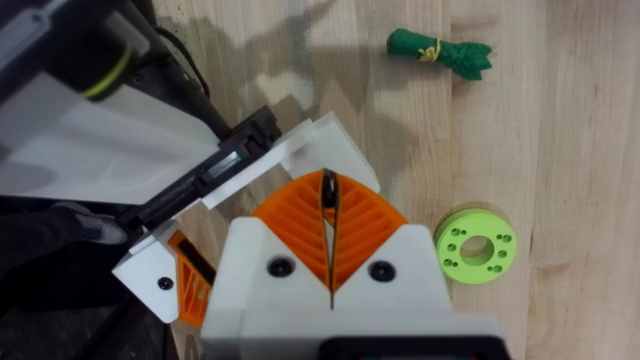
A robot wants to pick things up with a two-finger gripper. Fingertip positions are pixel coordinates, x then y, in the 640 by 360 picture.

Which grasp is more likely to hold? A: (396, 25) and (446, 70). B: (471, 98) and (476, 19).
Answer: B

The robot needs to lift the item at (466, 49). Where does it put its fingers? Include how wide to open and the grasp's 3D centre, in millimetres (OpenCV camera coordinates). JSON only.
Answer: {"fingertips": [[428, 74], [445, 29]], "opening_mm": 44, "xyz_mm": [111, -122, 362]}

